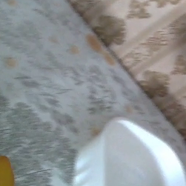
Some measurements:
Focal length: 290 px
Operator: Please tell me the depth of the white tub near (133, 181) as seen from the camera.
Robot: 41.9 cm
Operator: Tell me if the surface at (67, 48) is nearer to the camera than 27 cm.
Robot: no
Operator: Depth reading at the surface at (102, 153)?
Robot: 31.2 cm
